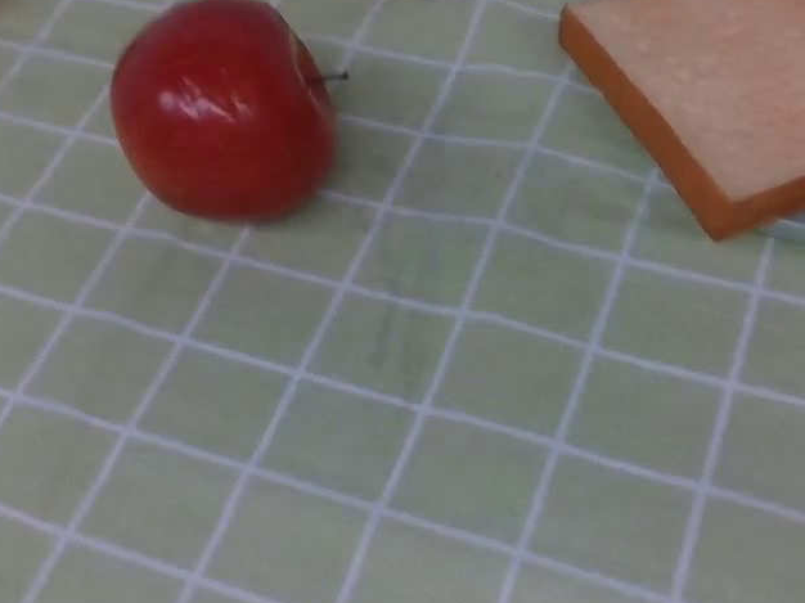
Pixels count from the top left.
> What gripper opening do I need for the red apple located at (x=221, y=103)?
7.7 cm, roughly.
